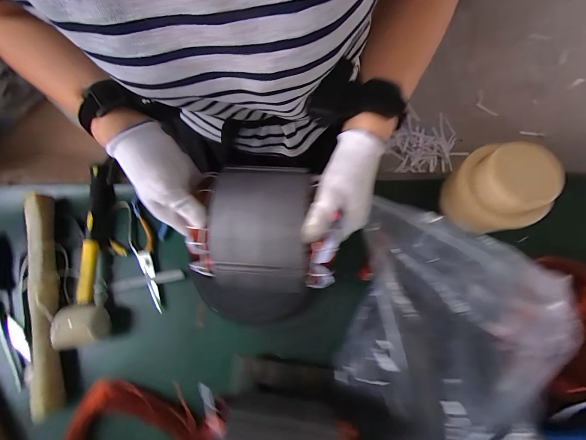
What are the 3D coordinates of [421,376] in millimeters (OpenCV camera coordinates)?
(140, 172, 316)

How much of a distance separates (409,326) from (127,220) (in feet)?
1.496

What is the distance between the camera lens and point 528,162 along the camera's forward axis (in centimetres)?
34.8

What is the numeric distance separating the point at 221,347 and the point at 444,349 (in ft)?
0.933

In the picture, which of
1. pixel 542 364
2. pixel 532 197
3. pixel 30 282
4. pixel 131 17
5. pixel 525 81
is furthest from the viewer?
pixel 525 81

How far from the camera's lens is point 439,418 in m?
0.299

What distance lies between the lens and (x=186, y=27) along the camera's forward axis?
0.607 ft

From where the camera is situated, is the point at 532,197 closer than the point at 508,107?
Yes

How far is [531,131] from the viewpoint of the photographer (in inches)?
61.88

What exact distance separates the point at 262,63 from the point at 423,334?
0.331 metres

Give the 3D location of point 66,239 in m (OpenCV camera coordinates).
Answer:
(-0.386, 0.033, 0.465)

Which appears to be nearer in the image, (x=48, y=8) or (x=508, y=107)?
(x=48, y=8)

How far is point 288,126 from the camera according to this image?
404 mm

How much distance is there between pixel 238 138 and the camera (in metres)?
0.409

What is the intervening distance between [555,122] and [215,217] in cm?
199.5

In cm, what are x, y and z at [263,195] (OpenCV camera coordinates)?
(-3.4, -2.8, 31.2)

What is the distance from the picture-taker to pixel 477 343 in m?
0.326

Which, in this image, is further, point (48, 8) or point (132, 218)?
point (132, 218)

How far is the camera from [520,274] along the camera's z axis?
1.096ft

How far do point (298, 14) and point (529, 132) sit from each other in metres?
1.892

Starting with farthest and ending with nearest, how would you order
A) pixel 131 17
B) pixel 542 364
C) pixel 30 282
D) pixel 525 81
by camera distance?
pixel 525 81 → pixel 30 282 → pixel 542 364 → pixel 131 17

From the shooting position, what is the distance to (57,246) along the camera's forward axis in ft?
1.478

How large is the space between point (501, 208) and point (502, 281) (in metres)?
0.088
